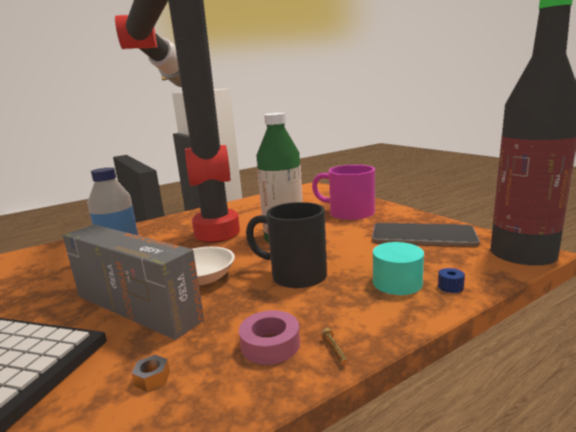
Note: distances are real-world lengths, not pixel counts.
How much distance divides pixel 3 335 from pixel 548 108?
59.7 cm

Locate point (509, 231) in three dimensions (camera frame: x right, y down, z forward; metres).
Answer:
(0.268, 0.019, 0.485)

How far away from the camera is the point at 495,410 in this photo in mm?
1358

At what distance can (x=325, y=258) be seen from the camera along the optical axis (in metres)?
0.48

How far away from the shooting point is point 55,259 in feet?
1.98

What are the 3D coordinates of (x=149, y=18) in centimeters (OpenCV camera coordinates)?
(-21.7, -31.0, 63.1)

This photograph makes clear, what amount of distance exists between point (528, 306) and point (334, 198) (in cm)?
170.4

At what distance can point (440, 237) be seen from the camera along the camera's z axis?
1.842ft

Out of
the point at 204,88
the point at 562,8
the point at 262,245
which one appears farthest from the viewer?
the point at 262,245

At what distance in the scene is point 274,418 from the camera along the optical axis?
0.29 metres

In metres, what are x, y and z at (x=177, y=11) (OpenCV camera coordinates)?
(-0.135, -0.250, 0.491)

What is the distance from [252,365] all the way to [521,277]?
12.66 inches

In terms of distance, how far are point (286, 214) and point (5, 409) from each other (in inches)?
12.92

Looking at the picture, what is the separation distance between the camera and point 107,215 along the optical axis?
53.3 cm

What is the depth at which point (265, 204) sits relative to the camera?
1.931 feet

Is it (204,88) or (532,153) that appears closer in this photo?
(532,153)

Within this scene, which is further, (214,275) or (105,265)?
(214,275)

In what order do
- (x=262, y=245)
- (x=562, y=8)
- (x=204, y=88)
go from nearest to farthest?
1. (x=562, y=8)
2. (x=204, y=88)
3. (x=262, y=245)

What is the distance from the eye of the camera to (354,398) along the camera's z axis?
0.32 meters

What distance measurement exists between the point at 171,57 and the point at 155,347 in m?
0.62

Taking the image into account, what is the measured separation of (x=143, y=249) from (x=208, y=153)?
8.94 inches

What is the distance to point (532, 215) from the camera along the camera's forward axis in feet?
1.52

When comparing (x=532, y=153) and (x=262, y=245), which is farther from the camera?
(x=262, y=245)
